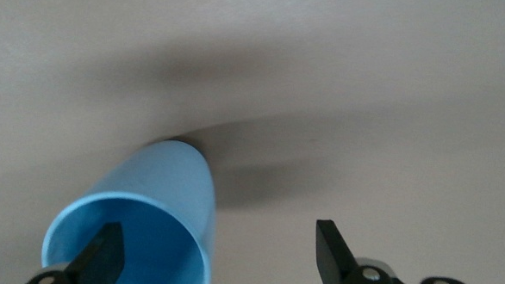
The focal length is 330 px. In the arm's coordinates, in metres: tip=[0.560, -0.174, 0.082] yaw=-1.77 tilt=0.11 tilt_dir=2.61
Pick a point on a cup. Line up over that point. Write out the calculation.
Cup: pixel (159, 193)
Going straight down, the gripper lands at: (230, 156)
Offset right in the picture: about -0.027 m
Offset up in the picture: about 0.022 m (measured in the arm's xy plane; from this camera angle, the point appears below the landing spot)
Picture right, in the arm's axes = (cos(yaw), sin(yaw)) = (cos(-1.77), sin(-1.77)) = (-0.198, -0.980)
Picture up, in the arm's axes = (-sin(yaw), cos(yaw)) = (0.980, -0.198)
Move = offset right * picture right + offset up * picture up = -0.027 * (-0.198, -0.980) + 0.022 * (0.980, -0.198) = (0.027, 0.022) m
New position = tip + move = (0.560, -0.174) + (0.027, 0.022) = (0.587, -0.152) m
Length of the move = sqrt(0.027^2 + 0.022^2) = 0.035 m
Lined up before the move (within 0.02 m)? 0.035 >= 0.02, so no
